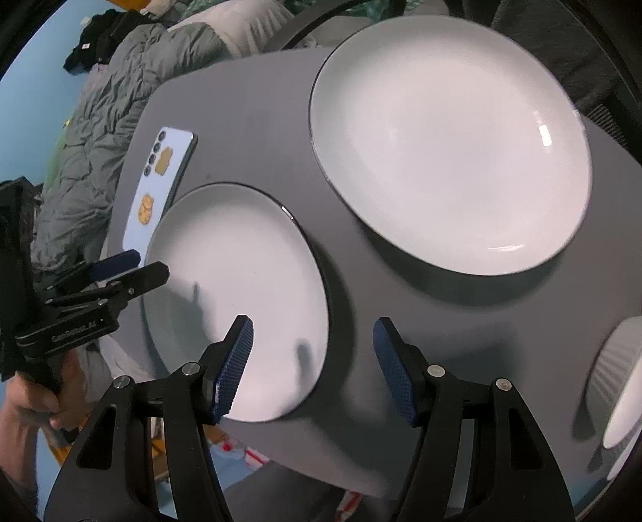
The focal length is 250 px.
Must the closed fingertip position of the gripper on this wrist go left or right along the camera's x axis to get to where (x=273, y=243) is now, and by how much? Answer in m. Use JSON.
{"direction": "left", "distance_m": 0.024}

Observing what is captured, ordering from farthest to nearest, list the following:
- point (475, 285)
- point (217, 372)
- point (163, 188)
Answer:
point (163, 188) → point (475, 285) → point (217, 372)

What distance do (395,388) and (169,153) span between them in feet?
0.87

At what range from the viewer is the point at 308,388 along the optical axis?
0.13 m

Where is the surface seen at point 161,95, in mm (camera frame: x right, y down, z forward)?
(-196, -216, 224)

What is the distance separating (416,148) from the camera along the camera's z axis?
12.6cm

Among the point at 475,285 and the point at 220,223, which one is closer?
the point at 475,285

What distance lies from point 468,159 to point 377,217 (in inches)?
2.85

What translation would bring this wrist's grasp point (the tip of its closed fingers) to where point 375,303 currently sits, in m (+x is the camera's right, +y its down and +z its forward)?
(0.038, -0.011, 0.017)

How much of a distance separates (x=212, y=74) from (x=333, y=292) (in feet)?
0.82

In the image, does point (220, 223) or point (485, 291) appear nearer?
point (485, 291)

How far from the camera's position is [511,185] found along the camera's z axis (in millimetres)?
105

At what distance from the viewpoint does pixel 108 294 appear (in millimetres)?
113

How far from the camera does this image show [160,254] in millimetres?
180

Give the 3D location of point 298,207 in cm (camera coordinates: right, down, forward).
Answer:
(-0.9, -3.6, 16.2)

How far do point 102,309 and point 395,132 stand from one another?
20.3 cm

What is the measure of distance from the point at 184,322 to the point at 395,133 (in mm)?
210

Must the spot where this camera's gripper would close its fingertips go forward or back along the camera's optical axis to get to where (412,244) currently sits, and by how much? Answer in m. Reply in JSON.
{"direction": "back", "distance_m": 0.021}

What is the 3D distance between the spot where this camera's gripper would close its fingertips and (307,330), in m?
0.01

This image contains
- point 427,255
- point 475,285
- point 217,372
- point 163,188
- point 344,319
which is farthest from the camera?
point 163,188

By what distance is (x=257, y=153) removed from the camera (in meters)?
0.17

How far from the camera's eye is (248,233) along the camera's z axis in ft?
0.52

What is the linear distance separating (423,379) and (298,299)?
8.8 cm

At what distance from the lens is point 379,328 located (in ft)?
0.35

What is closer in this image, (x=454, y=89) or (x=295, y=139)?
(x=454, y=89)

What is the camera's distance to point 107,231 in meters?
0.69

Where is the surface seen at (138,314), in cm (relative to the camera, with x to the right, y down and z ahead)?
(-20.0, 6.1, 23.0)
